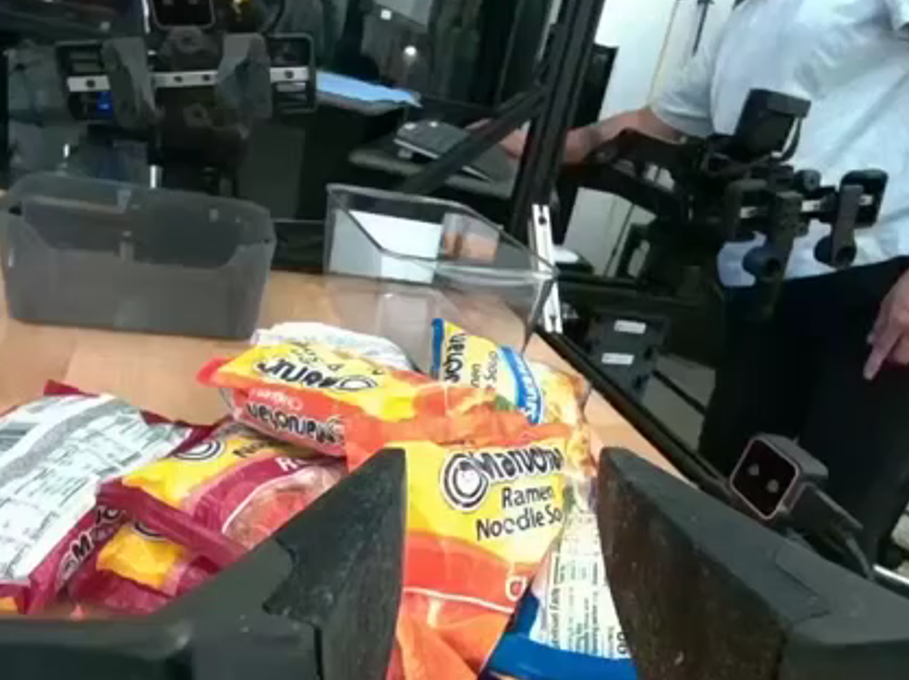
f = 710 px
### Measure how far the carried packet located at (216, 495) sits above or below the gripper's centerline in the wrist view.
3.9in down

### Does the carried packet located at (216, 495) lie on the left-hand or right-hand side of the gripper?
Left

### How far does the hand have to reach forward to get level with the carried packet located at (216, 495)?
Around 6.1in

